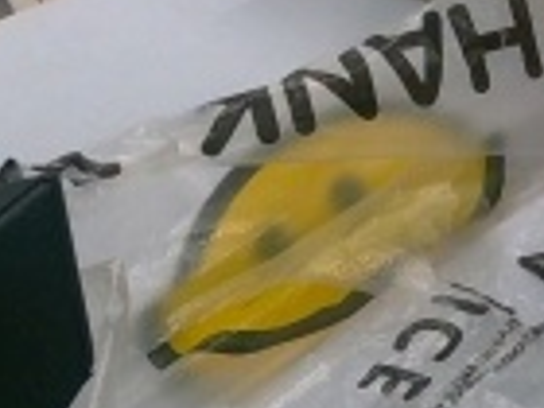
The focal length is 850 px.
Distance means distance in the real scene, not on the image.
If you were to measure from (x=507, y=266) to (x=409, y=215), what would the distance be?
3.0cm

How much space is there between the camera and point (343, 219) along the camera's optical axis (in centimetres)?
22.9

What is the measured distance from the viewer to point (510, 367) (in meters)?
0.182

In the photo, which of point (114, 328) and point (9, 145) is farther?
point (9, 145)

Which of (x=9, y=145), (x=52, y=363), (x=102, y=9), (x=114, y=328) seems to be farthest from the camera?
(x=102, y=9)

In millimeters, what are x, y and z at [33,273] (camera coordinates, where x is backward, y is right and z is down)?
(-88, -23, 7)

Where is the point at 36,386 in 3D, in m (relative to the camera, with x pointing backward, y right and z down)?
(-0.088, -0.022, 0.018)

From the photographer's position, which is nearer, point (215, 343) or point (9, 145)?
point (215, 343)

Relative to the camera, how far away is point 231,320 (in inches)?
8.68

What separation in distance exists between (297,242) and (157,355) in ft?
0.149

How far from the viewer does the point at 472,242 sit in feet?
0.748

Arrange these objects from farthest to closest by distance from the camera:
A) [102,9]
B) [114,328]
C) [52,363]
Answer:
[102,9] → [114,328] → [52,363]

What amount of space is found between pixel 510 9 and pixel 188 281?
117 millimetres

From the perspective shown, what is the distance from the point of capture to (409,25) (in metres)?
0.235

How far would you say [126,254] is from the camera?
0.222 meters

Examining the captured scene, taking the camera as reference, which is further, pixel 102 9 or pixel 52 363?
pixel 102 9

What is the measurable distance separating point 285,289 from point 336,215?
0.025 m

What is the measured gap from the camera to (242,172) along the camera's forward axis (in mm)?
228

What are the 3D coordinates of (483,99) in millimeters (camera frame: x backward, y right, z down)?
(-232, 60, -30)

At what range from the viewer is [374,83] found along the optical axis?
228 millimetres

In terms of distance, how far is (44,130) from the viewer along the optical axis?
1.171 feet

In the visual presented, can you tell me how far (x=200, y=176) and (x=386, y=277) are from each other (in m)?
0.055
